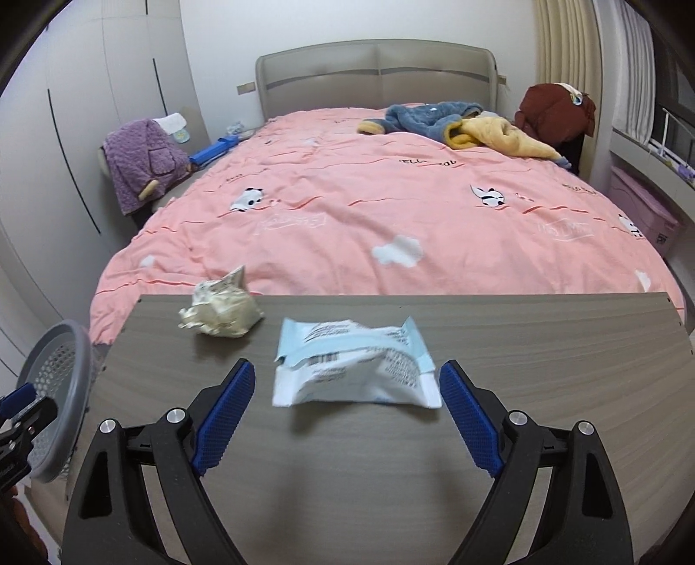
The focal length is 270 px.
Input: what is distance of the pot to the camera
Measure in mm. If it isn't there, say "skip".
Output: skip
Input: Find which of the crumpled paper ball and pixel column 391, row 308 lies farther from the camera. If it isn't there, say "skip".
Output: Pixel column 391, row 308.
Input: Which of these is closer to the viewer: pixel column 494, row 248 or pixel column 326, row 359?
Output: Pixel column 326, row 359.
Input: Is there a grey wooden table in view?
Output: Yes.
